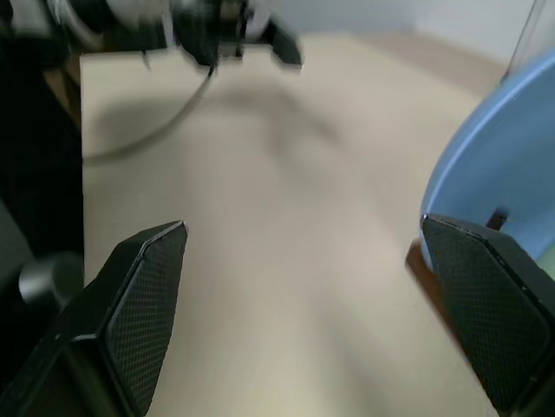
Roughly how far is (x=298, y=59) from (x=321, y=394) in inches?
12.70

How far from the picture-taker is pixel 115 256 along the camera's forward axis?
0.236 ft

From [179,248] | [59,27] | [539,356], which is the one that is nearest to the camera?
[539,356]

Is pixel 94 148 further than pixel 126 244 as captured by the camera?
Yes

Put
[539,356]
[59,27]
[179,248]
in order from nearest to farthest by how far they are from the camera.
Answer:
[539,356] → [179,248] → [59,27]

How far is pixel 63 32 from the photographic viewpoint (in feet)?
1.198

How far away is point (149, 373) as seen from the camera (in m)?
0.070

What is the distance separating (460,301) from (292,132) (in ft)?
1.229

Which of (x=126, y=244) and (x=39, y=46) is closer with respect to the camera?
(x=126, y=244)

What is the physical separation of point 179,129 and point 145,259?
399 millimetres

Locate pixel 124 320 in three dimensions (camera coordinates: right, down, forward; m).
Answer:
(-0.027, 0.020, 0.061)

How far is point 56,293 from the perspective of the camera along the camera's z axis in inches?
11.78

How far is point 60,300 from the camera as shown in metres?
0.297

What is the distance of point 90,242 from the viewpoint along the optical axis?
0.321 metres

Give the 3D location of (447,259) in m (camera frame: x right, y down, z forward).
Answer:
(0.045, 0.013, 0.089)

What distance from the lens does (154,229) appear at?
88mm

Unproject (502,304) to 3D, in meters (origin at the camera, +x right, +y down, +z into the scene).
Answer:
(0.045, 0.019, 0.067)

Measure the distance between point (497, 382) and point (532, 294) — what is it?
2.1 cm

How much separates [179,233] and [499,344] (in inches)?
3.10

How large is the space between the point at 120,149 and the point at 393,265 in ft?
1.095

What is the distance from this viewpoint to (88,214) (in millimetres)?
334

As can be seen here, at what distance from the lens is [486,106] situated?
0.154 m

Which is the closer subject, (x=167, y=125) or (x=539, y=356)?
(x=539, y=356)
